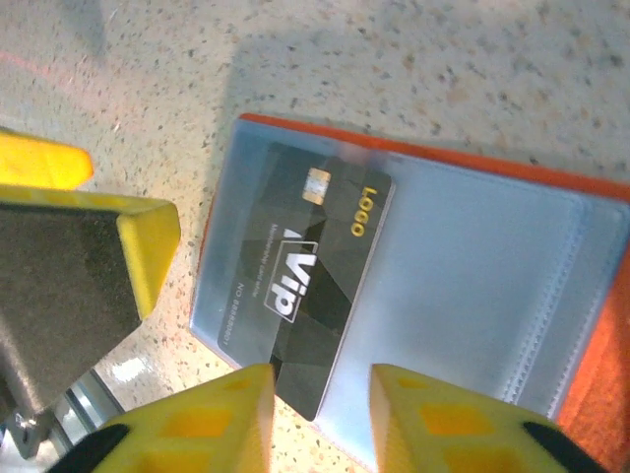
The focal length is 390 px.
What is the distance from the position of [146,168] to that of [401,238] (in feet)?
0.504

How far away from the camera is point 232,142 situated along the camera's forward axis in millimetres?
154

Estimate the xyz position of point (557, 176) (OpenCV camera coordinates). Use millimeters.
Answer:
(62, -16, 98)

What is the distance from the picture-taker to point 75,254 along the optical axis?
0.096 meters

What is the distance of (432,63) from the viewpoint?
0.121 m

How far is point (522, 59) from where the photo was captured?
0.350 ft

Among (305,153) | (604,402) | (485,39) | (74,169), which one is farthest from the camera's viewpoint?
(74,169)

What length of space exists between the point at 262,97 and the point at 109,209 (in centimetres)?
8.3

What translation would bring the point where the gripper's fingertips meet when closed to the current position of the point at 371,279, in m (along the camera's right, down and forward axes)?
(0.015, -0.023, 0.025)

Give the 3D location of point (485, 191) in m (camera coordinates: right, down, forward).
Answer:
(0.044, -0.013, 0.099)

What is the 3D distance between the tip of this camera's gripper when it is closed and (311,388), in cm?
4.0

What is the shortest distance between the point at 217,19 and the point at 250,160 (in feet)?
0.260

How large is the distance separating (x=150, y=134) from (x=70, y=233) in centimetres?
12.7

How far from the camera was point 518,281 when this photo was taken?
95mm

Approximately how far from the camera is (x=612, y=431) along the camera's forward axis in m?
0.090

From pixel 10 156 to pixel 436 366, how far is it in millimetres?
200

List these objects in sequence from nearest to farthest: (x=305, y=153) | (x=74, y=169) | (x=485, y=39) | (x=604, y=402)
(x=604, y=402) < (x=485, y=39) < (x=305, y=153) < (x=74, y=169)

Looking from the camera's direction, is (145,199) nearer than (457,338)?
No

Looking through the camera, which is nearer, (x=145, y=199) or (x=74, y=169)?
(x=145, y=199)

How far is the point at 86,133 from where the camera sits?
243mm

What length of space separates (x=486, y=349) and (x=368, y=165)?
0.205 ft

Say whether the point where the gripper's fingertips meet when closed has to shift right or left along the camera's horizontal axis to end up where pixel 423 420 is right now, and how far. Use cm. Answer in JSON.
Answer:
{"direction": "right", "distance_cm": 1.8}

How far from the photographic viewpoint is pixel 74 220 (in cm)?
9.3

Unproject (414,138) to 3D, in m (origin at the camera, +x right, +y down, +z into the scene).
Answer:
(0.032, -0.033, 0.124)

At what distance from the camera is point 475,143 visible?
0.114 meters

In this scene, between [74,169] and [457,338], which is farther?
[74,169]

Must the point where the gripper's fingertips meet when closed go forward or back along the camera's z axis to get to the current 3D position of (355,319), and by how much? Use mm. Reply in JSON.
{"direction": "forward", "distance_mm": 28}
